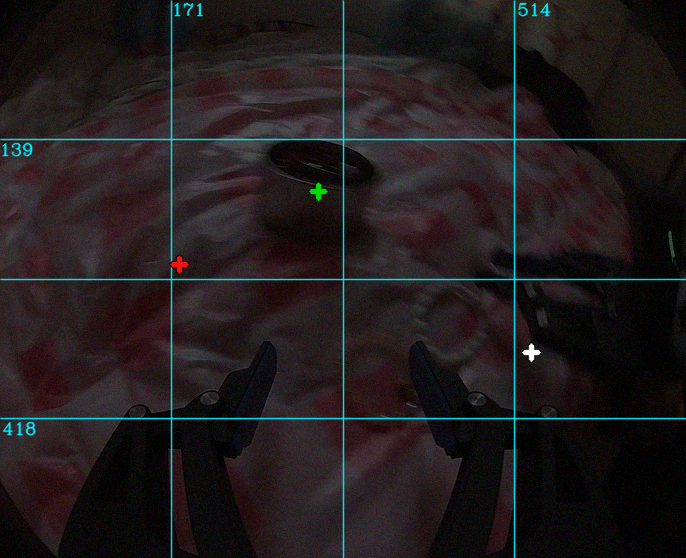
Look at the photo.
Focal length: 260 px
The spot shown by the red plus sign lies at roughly 0.153m from the camera.
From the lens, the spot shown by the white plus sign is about 0.157m away.
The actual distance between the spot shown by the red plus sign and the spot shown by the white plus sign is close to 0.262m.
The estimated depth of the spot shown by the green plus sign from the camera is 0.165m.
